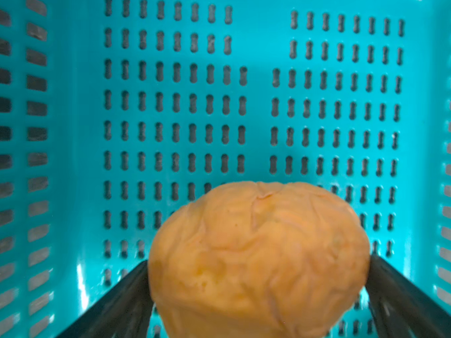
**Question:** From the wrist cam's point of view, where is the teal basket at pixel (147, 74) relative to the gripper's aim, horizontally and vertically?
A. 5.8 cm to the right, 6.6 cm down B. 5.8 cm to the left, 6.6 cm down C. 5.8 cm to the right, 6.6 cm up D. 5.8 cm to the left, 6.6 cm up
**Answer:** D

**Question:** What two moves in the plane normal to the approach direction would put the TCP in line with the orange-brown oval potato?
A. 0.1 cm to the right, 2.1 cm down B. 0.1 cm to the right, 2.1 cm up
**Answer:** B

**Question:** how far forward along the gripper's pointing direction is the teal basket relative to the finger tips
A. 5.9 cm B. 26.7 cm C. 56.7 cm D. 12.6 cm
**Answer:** A

